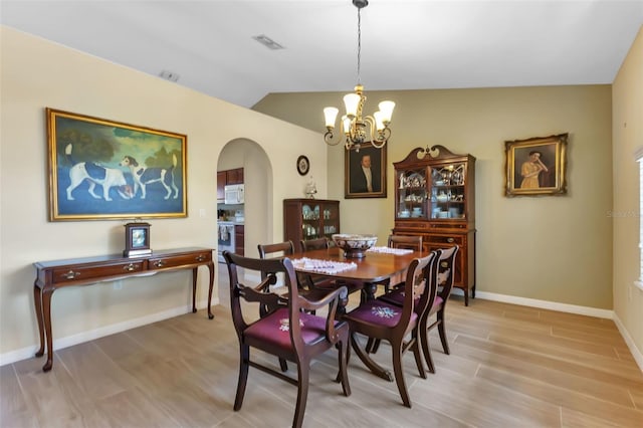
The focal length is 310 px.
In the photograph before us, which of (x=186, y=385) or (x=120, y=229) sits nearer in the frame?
(x=186, y=385)

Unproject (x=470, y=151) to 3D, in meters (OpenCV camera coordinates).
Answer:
(1.99, -0.84, 4.14)

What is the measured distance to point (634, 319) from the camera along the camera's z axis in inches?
100

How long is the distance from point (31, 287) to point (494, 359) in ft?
12.2

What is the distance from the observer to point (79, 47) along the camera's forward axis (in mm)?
3727

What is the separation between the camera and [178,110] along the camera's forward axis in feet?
11.1

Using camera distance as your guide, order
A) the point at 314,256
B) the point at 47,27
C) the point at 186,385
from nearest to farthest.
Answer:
the point at 186,385
the point at 314,256
the point at 47,27

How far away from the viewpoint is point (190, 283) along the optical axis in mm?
3566

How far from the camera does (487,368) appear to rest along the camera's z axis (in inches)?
91.4

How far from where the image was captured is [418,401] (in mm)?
1925

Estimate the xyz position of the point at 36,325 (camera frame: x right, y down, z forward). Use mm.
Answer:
(-2292, 894, 2506)

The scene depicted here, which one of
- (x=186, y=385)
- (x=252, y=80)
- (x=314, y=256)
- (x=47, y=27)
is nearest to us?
(x=186, y=385)

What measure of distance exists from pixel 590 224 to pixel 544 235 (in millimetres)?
438

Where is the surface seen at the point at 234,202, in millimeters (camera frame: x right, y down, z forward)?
(-1767, -235, 6332)

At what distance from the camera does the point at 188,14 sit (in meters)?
3.06

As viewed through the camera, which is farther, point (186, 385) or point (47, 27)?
point (47, 27)

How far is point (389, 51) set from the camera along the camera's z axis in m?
3.28

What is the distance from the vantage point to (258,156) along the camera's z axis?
15.6ft

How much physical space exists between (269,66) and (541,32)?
303 centimetres

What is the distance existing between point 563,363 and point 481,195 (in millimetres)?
2191

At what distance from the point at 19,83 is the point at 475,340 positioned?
14.2 feet

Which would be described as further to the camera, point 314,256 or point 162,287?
point 162,287

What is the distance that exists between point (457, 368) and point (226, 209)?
573 cm
